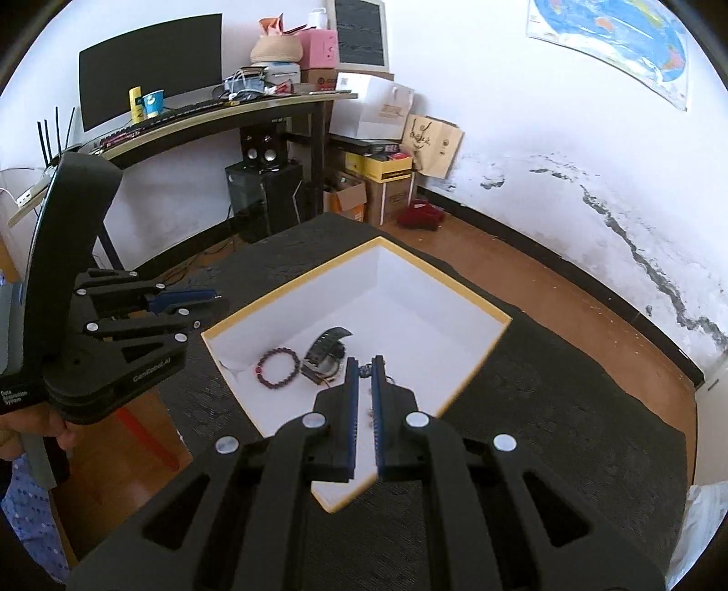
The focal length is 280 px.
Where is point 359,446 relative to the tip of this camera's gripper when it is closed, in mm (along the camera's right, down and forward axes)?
(-8, 146, 180)

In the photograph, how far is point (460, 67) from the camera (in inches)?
42.92

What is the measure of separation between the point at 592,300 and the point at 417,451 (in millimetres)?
1701

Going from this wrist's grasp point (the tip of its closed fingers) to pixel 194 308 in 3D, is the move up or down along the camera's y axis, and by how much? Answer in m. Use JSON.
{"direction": "up", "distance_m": 0.030}

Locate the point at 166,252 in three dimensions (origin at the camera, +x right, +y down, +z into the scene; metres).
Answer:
(-1.010, -0.231, 1.144)

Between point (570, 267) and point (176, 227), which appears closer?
point (176, 227)

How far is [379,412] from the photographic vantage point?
0.288 ft

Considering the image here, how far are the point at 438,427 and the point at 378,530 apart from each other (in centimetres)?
27.3

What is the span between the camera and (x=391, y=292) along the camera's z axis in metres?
0.485

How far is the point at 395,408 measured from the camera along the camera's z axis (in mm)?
88

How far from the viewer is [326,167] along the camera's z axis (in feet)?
4.749

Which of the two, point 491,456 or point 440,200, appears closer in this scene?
point 491,456

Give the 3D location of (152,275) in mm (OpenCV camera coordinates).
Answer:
(-1097, -117, 1129)

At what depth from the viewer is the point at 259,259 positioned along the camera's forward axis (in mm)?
558

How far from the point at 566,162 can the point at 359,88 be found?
3.549 ft

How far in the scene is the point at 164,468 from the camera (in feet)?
1.873

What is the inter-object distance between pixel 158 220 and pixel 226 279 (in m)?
0.972

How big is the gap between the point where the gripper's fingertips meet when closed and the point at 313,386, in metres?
0.260

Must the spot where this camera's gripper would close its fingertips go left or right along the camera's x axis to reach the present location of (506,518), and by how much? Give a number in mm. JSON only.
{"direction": "right", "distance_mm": 33}

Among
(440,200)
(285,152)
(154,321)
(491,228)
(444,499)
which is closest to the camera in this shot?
(444,499)

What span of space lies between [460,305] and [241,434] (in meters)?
0.347

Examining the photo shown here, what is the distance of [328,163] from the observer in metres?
1.432

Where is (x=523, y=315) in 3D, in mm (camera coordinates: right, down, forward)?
(308, 34, 484)

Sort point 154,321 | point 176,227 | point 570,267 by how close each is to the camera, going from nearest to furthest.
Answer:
point 154,321
point 176,227
point 570,267

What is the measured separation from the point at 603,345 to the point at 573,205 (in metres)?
0.735

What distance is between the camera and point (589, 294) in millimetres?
1231

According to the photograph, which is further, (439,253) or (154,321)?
(439,253)
